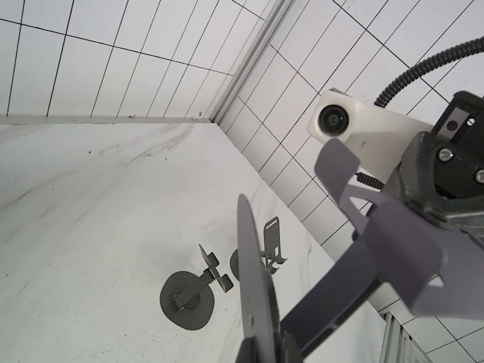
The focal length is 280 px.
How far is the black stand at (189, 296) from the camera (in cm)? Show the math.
True span: about 10.2 cm
Edges: (172, 321), (217, 259)
Apparent span = sqrt((217 - 172)^2 + (321 - 259)^2) = 77 px
Depth = focal length * true span / apparent span = 280 * 10.2 / 77 = 37.1 cm
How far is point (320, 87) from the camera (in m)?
0.716
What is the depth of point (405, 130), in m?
0.197
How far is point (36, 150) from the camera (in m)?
0.431
